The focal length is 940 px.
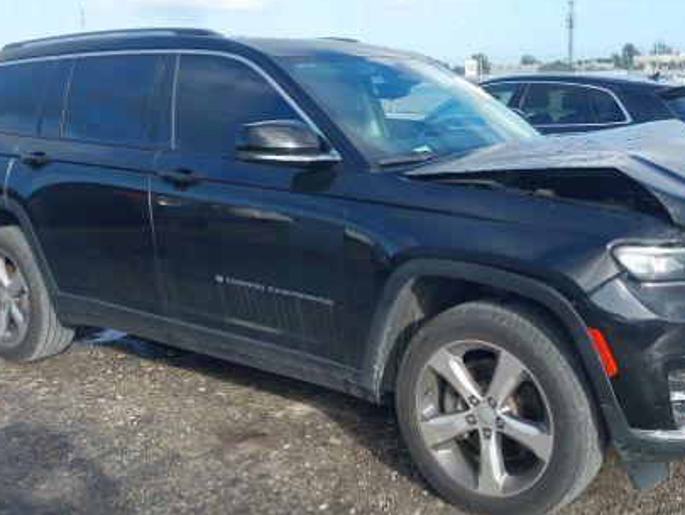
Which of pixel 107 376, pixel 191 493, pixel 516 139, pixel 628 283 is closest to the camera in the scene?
pixel 628 283

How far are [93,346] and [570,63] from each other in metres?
28.5

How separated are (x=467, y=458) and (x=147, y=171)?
2.15 meters

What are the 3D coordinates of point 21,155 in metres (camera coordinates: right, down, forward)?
(-1.84, -0.59, 5.46)

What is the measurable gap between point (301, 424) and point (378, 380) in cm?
84

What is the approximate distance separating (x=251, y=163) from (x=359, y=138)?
0.55m

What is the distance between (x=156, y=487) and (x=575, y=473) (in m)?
1.79

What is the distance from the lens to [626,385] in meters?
3.27

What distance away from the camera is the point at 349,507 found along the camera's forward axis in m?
3.82

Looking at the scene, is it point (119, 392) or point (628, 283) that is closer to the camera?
point (628, 283)

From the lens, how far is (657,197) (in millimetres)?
3283

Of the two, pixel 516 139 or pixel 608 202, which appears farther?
pixel 516 139

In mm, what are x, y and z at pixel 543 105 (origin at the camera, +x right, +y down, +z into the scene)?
(2140, -1610, 9848)

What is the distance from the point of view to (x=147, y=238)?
4.78 meters

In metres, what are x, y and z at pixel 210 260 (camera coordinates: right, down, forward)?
(-0.63, 0.01, 4.50)

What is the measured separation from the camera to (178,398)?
16.8ft

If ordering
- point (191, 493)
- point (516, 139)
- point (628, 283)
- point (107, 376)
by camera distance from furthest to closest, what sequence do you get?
point (107, 376) → point (516, 139) → point (191, 493) → point (628, 283)

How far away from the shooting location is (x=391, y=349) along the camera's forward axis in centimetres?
395

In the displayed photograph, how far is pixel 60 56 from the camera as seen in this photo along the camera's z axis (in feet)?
17.9

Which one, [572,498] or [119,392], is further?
[119,392]

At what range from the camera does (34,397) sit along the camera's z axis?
206 inches

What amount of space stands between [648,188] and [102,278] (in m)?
3.04

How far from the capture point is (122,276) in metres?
5.01
